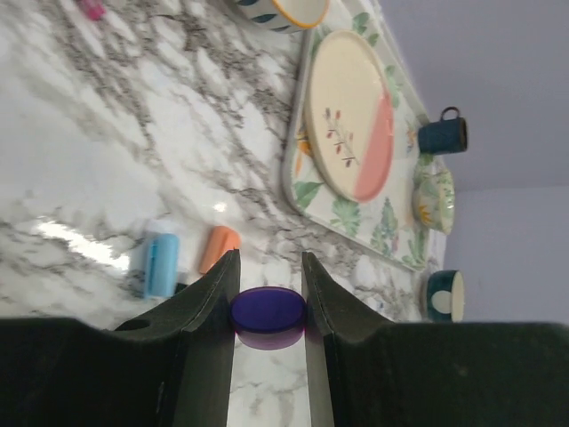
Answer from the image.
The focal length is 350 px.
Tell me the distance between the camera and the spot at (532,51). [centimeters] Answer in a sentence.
In this image, the depth of the spot at (532,51) is roughly 55.3 centimetres.
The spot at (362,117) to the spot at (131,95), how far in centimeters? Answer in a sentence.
The Euclidean distance from the spot at (362,117) to the spot at (131,95) measures 30.7 centimetres.
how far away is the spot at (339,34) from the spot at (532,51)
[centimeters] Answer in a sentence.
Between the spot at (532,51) and the spot at (339,34), the distance is 36.9 centimetres.
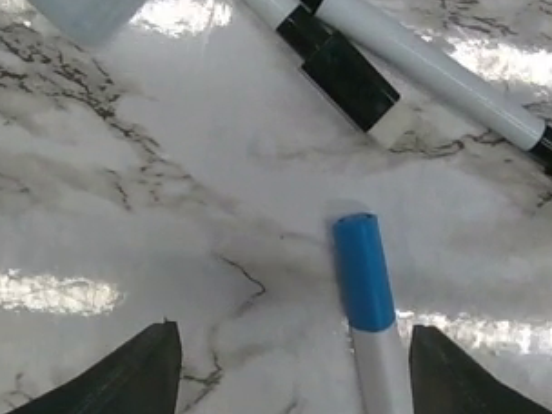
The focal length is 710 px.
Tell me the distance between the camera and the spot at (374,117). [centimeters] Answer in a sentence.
In this image, the depth of the spot at (374,117) is roughly 17.7 centimetres.
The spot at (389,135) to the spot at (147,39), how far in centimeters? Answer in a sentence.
The Euclidean distance from the spot at (389,135) to the spot at (147,39) measures 6.6 centimetres.
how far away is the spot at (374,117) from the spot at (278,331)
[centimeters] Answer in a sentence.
Between the spot at (278,331) and the spot at (374,117), the distance is 6.5 centimetres.
